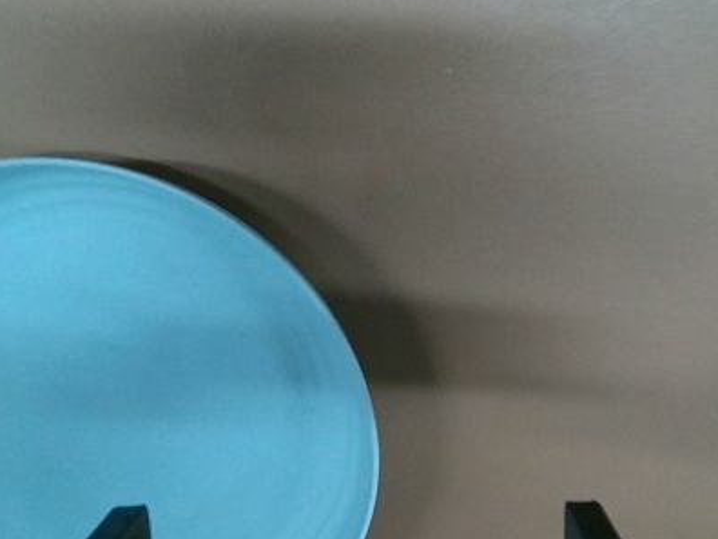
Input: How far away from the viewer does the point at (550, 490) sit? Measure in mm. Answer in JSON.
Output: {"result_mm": 252}
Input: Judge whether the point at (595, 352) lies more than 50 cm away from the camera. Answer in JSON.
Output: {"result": false}
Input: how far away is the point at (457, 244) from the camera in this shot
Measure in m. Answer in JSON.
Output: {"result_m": 0.226}
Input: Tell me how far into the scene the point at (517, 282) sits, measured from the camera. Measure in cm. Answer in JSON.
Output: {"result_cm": 22.7}
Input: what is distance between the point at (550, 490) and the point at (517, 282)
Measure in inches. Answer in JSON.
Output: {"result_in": 3.2}
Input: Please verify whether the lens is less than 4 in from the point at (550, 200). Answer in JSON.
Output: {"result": false}
